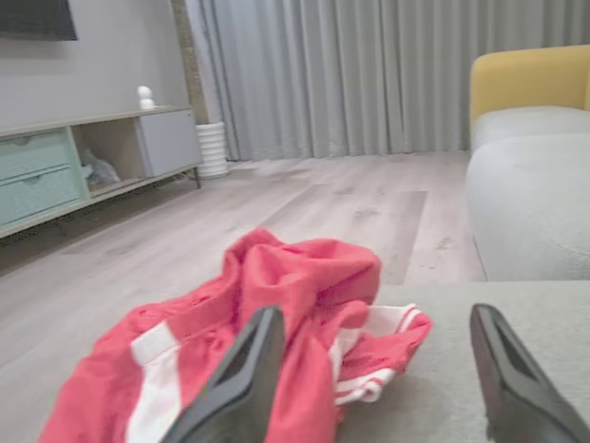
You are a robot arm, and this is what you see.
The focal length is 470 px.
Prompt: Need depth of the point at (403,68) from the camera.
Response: about 3.56 metres

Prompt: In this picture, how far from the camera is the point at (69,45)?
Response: about 2.69 metres

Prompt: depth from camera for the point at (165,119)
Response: about 2.80 metres

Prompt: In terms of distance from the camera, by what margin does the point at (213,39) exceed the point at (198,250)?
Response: about 2.06 metres

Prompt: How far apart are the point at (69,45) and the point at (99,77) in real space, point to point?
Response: about 0.22 metres

